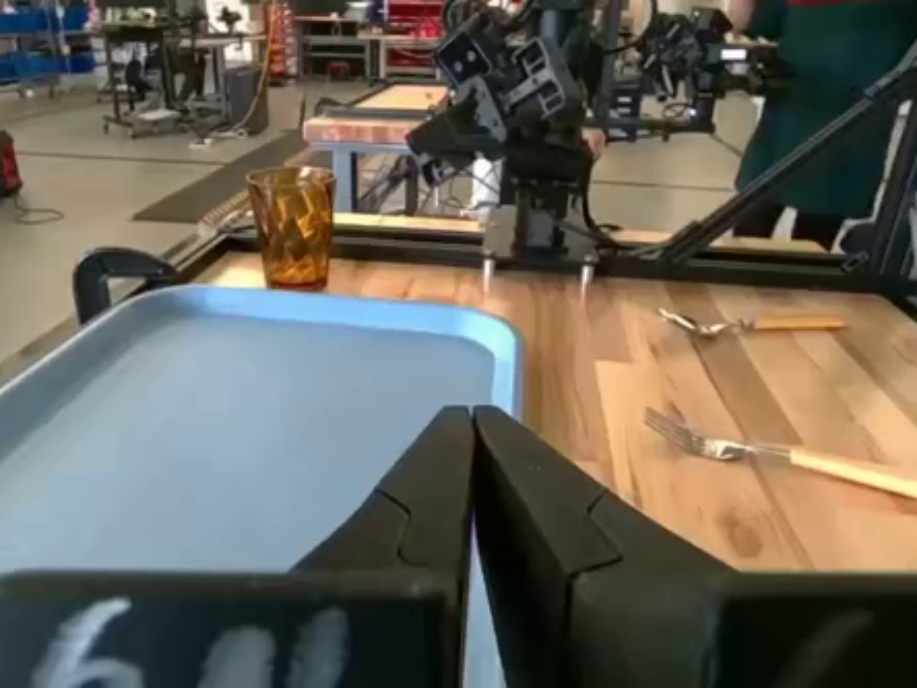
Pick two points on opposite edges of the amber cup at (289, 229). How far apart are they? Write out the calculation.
True span ~ 7.6 cm
Edges: (257, 229), (331, 229)
Span in pixels = 331 - 257 = 74 px
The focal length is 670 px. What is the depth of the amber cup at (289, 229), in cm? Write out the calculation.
Distance from the camera = focal length * true span / span in pixels = 670 * 7.6 / 74 = 68.8 cm
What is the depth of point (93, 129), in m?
5.798
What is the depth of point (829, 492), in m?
0.408
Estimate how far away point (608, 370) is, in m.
0.545
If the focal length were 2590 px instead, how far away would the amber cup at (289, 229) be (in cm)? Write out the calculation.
Distance from the camera = focal length * true span / span in pixels = 2590 * 7.6 / 74 = 266.0 cm
